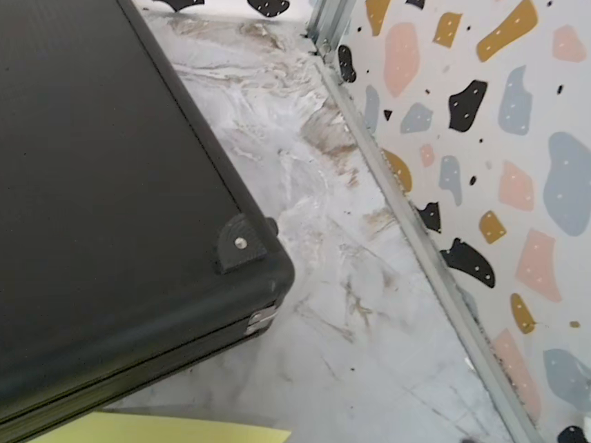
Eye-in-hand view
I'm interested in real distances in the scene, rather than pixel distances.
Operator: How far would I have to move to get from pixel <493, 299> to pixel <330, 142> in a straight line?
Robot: 0.171 m
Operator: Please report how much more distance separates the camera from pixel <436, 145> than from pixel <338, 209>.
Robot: 0.076 m
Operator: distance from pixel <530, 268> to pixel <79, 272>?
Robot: 0.308 m
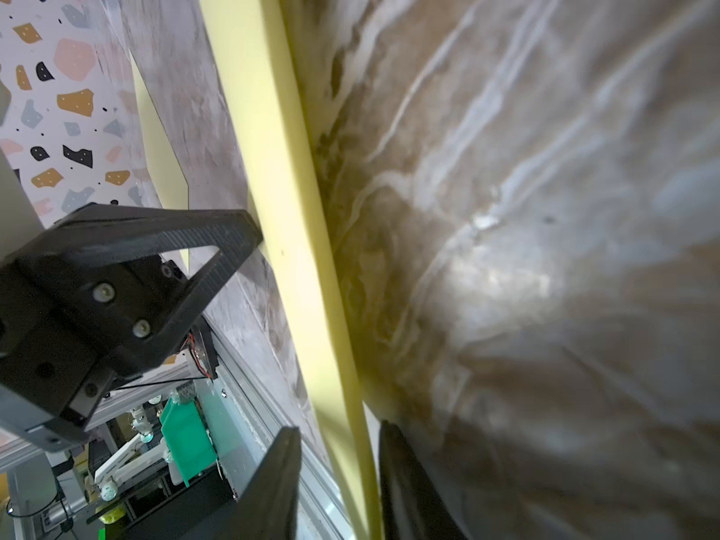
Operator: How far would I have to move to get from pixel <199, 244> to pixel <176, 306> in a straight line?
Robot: 0.034 m
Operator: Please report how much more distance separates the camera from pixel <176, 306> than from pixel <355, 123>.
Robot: 0.062 m
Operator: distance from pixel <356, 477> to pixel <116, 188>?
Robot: 0.692 m
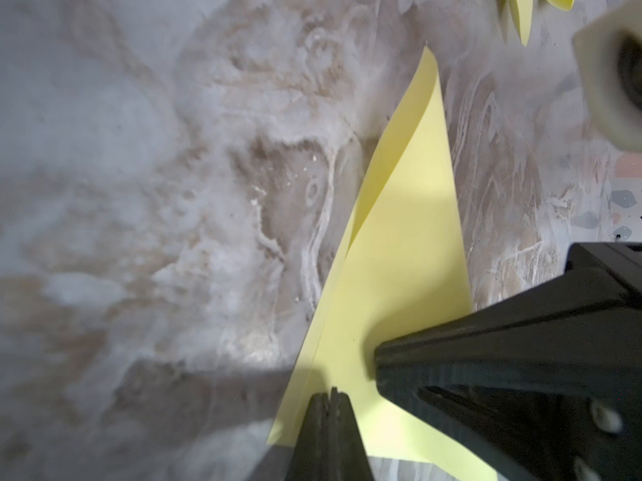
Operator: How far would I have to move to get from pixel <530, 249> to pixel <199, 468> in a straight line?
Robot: 0.251 m
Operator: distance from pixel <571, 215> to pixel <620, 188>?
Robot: 0.314 m
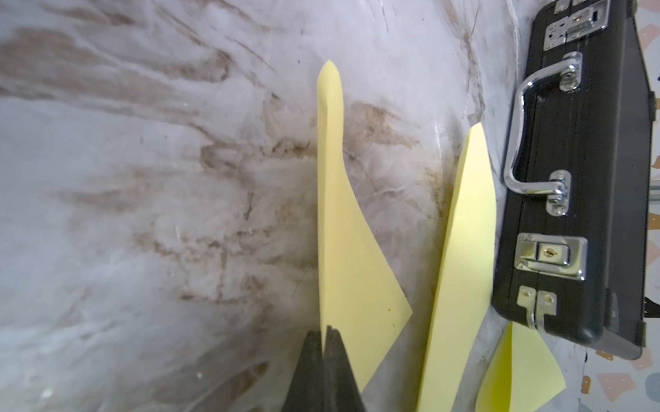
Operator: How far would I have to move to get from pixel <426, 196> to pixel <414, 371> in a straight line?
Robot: 0.104 m
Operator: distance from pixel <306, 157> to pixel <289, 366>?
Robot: 0.088 m
